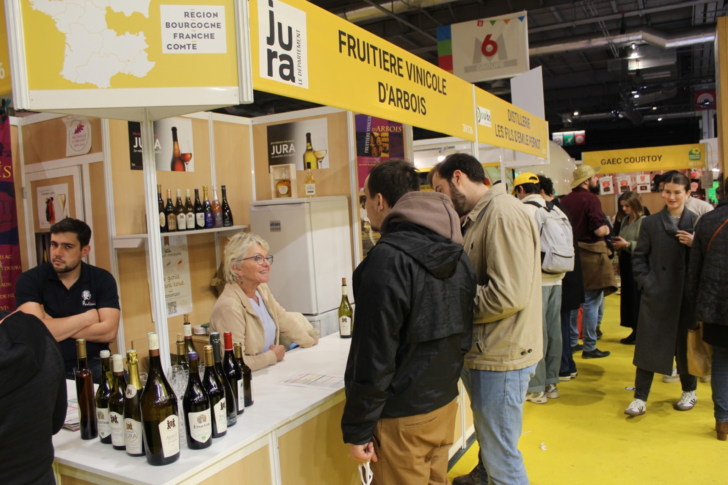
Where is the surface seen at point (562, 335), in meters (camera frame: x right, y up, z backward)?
(1.72, -0.81, -4.48)

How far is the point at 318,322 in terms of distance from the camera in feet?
12.4

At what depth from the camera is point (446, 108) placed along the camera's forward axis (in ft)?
10.9

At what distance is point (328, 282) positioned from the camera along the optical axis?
12.7 feet

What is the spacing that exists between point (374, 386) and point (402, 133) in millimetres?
3117

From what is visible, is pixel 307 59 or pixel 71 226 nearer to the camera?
pixel 307 59

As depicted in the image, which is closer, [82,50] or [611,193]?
[82,50]

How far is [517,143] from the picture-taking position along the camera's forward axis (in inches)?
196

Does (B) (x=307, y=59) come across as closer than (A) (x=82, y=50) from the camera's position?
No

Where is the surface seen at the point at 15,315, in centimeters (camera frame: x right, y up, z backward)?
(-92, -19, -136)

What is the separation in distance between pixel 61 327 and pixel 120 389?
1487mm

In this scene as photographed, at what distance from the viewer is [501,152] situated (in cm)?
678

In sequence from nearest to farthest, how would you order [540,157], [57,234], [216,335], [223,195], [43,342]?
[43,342] < [216,335] < [57,234] < [223,195] < [540,157]

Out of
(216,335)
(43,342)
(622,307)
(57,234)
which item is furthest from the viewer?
(622,307)

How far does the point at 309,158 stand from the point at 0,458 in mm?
3179

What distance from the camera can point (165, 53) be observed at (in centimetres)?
154

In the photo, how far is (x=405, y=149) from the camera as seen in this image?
4371 millimetres

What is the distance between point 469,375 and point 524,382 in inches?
8.8

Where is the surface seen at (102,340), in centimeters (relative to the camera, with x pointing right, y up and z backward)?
(-147, -55, -290)

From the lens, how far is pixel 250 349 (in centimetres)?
243

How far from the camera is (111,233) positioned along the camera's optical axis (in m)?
3.55

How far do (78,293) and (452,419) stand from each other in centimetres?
231

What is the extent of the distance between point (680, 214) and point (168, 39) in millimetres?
3367
